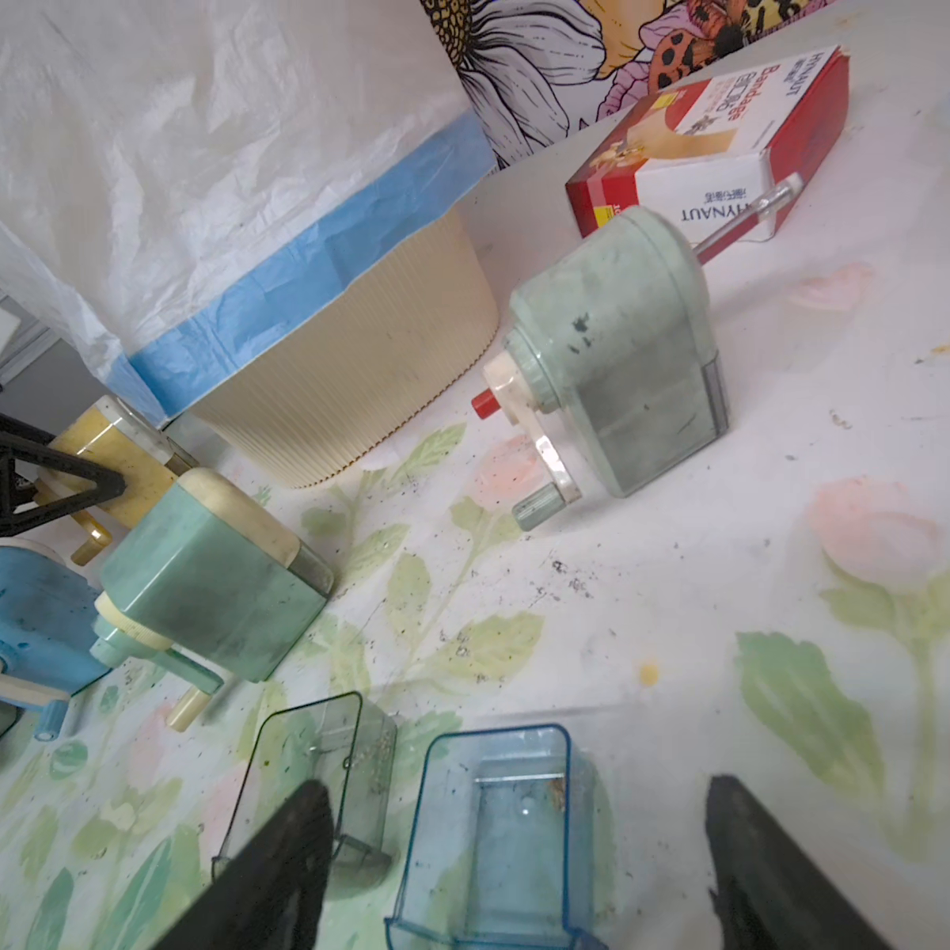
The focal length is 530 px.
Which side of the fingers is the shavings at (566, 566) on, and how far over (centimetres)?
right by 1.9 centimetres
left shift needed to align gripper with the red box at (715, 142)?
no
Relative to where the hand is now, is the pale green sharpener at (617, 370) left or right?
right
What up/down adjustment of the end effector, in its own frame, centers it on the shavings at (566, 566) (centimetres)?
down by 3.5 centimetres
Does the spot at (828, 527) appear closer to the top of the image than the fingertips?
yes
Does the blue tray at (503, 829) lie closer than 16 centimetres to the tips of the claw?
yes
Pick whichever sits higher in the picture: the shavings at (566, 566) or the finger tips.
the shavings at (566, 566)
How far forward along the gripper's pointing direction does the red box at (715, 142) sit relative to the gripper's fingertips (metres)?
0.279 metres
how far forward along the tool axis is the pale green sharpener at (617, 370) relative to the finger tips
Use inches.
4.8 inches
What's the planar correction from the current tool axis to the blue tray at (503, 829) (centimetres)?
left by 0.5 centimetres and down by 7.9 centimetres
